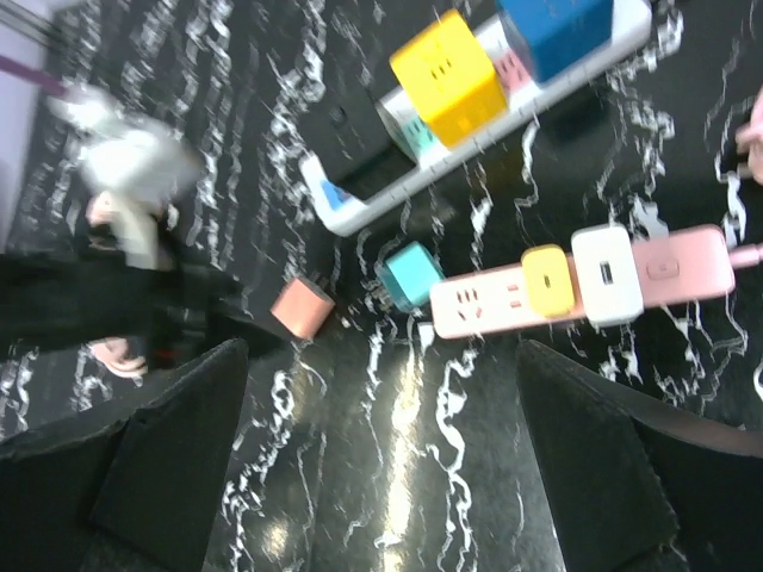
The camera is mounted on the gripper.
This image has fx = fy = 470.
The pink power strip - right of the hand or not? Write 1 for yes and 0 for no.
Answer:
1
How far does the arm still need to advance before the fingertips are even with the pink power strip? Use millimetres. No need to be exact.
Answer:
126 mm
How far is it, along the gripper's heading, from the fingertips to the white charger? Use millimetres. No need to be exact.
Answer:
114 mm
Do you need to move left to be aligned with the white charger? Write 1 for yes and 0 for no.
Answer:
0
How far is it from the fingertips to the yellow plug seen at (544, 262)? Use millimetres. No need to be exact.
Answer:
187 mm
